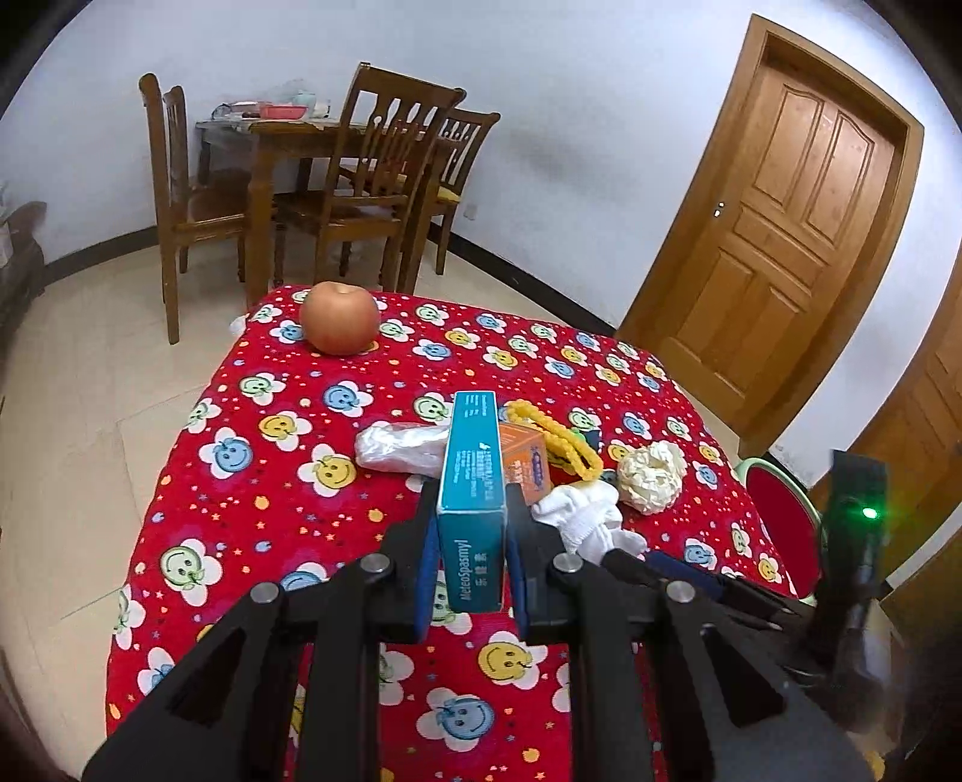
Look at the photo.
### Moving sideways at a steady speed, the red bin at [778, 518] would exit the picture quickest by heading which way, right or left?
right

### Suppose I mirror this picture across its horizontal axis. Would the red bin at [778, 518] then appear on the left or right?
right

